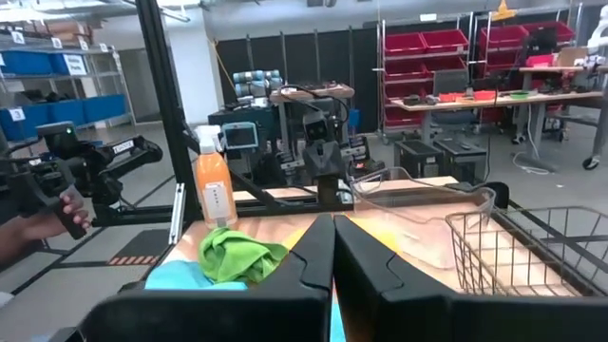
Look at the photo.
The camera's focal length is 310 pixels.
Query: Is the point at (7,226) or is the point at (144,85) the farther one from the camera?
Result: the point at (144,85)
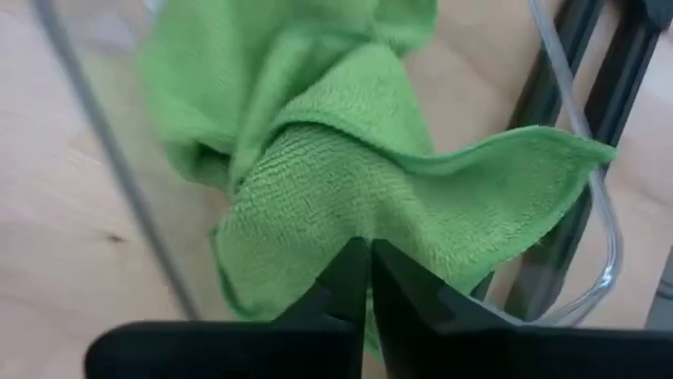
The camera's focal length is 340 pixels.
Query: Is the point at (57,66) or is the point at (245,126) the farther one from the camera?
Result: the point at (57,66)
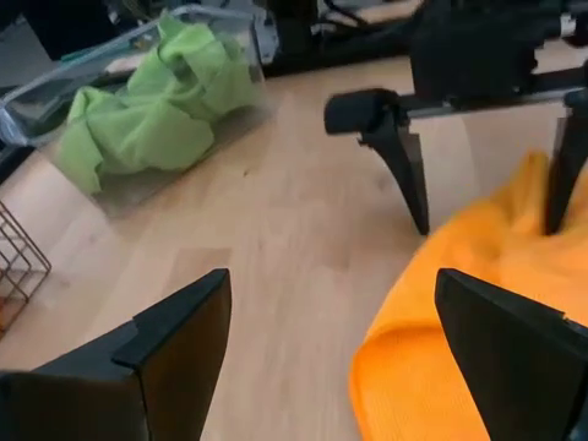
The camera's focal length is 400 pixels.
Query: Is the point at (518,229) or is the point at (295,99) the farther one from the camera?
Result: the point at (295,99)
